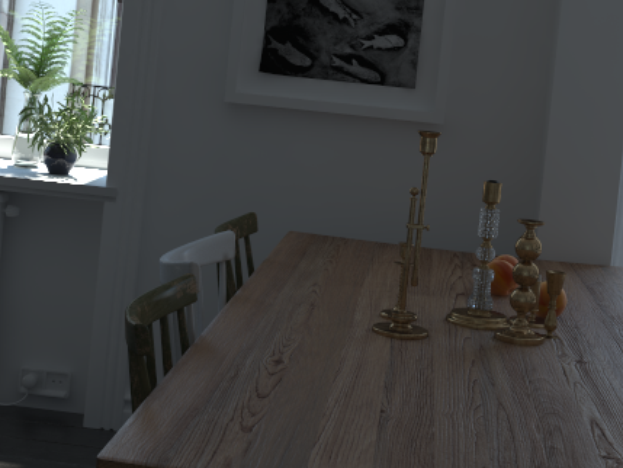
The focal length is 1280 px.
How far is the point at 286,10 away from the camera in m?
3.96

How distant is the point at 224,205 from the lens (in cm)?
406

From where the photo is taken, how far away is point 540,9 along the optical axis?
3.89 metres

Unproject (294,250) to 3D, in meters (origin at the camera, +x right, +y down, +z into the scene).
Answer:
(-0.05, 0.04, 3.48)

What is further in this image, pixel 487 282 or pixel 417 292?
pixel 417 292

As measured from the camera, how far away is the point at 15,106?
15.0 ft

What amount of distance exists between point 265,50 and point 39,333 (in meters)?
1.21

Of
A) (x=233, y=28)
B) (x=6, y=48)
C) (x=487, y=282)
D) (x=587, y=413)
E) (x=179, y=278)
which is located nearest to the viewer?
(x=587, y=413)

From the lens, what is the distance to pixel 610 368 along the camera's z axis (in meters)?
2.45

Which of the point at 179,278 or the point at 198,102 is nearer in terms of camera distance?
the point at 179,278

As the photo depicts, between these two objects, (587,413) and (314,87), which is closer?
(587,413)

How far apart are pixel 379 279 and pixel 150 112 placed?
1.18 meters

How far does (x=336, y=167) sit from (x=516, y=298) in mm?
1488

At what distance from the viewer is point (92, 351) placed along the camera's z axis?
413cm

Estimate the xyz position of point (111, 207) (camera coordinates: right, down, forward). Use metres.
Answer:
(-0.63, -0.09, 4.07)

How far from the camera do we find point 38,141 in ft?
14.0

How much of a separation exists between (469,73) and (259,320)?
5.37ft

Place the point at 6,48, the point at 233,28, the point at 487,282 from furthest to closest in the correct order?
the point at 6,48
the point at 233,28
the point at 487,282

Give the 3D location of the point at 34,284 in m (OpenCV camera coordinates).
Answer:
(-0.91, 0.16, 4.27)

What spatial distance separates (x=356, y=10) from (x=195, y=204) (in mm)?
794

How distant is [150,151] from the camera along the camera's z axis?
13.3ft

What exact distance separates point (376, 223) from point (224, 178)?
50 cm

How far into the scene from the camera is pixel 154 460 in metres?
1.67
